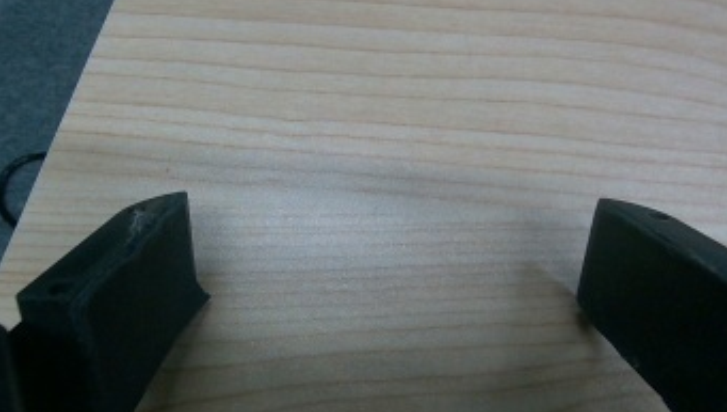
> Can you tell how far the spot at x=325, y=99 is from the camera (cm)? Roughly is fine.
12cm
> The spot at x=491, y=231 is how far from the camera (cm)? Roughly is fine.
11cm
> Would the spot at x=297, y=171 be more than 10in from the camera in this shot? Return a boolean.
false
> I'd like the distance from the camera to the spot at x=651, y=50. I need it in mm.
138mm
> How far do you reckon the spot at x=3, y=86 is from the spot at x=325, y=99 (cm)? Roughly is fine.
102cm
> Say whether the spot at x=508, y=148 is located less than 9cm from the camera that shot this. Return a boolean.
false
